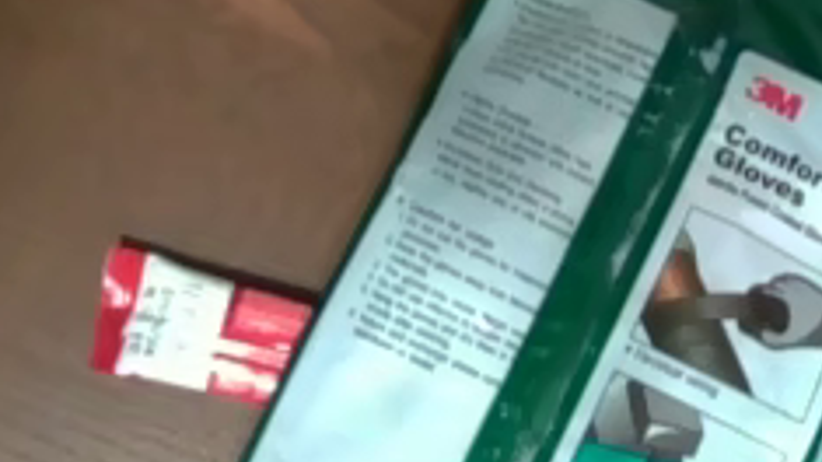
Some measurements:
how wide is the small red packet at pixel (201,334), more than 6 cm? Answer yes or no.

no

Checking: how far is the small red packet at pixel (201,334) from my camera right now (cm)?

30.3 cm

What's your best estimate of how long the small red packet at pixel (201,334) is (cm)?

5.1 cm

